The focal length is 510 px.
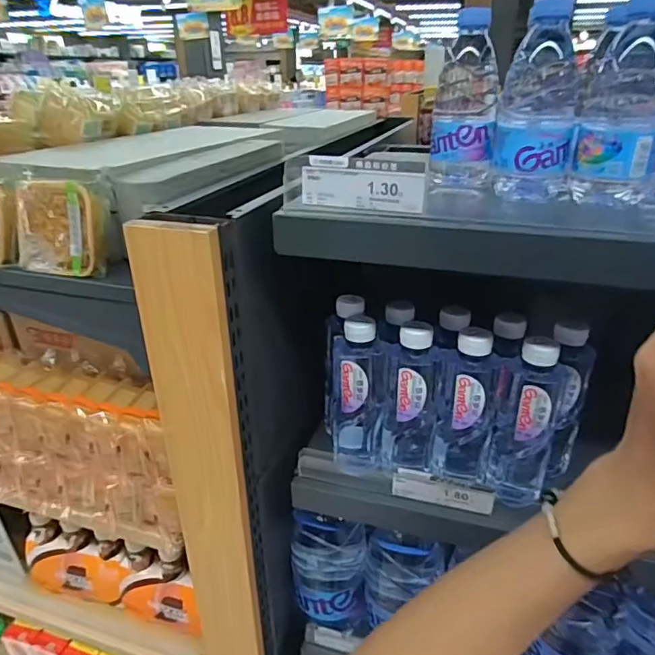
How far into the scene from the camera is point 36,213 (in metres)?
0.514

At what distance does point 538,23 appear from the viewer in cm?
42.5

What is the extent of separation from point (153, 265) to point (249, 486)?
0.264m

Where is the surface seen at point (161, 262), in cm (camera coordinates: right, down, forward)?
(-13.9, -5.5, 43.0)

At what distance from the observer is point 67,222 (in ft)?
1.661

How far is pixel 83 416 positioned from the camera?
56.7 cm

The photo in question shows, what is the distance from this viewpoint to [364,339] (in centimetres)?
51.6

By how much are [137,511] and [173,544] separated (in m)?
0.059

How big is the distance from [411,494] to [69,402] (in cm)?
39.3

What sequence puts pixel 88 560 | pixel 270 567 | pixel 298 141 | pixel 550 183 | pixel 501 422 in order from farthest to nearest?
pixel 298 141
pixel 88 560
pixel 270 567
pixel 501 422
pixel 550 183

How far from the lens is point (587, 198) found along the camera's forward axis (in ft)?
1.546

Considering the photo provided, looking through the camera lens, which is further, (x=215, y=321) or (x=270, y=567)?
(x=270, y=567)

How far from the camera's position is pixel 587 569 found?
279 mm

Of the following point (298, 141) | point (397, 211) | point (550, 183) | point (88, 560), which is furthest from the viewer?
point (298, 141)

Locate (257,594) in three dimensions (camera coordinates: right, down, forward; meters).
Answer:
(-0.086, 0.329, 0.627)

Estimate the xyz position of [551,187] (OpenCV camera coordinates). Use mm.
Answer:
(205, -128, 468)

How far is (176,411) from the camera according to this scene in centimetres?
50.2

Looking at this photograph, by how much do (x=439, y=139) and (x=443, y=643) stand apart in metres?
0.447

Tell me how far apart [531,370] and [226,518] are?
0.353m

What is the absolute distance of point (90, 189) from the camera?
49.3cm

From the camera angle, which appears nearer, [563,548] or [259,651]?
[563,548]

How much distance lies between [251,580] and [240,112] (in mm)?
921
